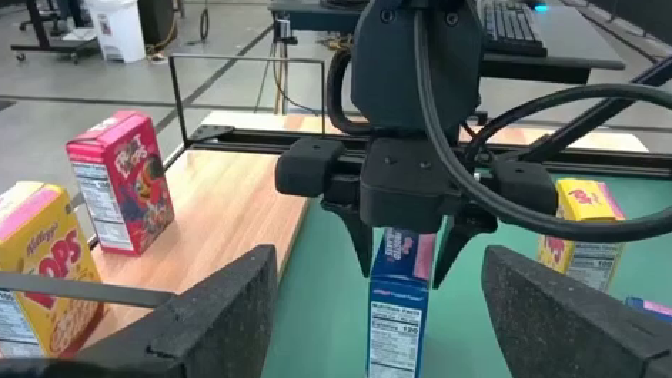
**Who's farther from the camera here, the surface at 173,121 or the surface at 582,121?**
I'd go with the surface at 173,121.

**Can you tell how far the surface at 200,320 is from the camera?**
Looks like 0.07 m.

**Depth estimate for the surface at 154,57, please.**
About 3.87 m.

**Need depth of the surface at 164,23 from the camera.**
Roughly 4.07 m.

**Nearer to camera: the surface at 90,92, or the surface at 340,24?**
I'd say the surface at 340,24.

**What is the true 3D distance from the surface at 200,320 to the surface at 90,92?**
It's about 3.68 m.

